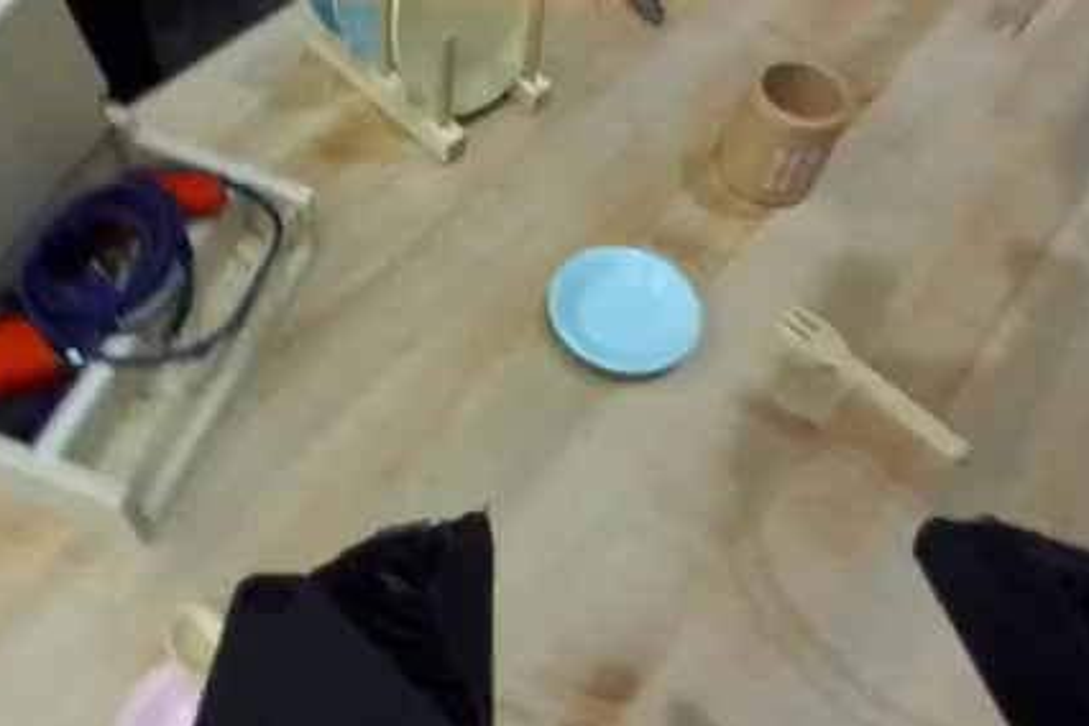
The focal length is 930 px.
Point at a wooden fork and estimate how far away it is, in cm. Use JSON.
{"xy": [888, 397], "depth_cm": 47.9}
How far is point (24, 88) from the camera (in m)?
0.399
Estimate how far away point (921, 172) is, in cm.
56.2
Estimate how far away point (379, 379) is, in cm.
45.5
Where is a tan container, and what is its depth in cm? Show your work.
Pixel: (783, 134)
Endpoints: (738, 108), (827, 158)
Apparent span = √((827 - 738)² + (158 - 108)²) = 102 px
True span ≈ 5.6 cm
Distance = focal length × true span / apparent span = 930 × 5.6 / 102 = 51.1 cm
